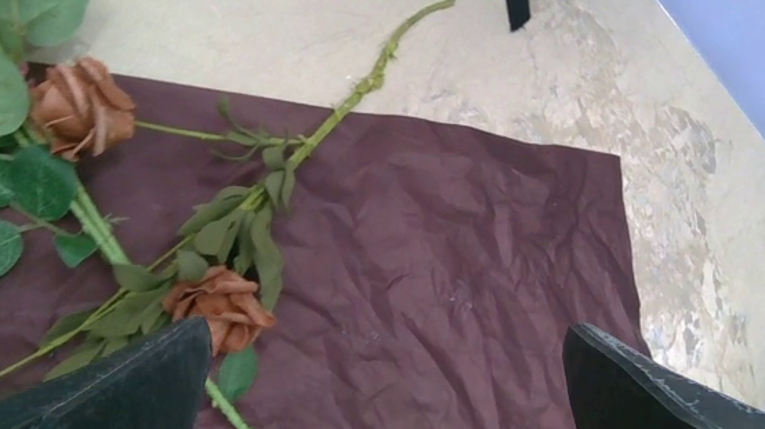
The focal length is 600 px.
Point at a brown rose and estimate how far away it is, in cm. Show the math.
Location: (83, 111)
Opposite edges: (54, 66), (106, 148)
Size in pixels = √((106 - 54)² + (148 - 66)²) = 97 px
Actual size ≈ 4.2 cm
Depth = focal length · actual size / size in pixels = 600 · 4.2 / 97 = 26.0 cm
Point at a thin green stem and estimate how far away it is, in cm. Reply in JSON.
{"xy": [223, 403], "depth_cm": 29.7}
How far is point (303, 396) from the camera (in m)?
0.33
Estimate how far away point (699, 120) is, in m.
0.59
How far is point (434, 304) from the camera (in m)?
0.38
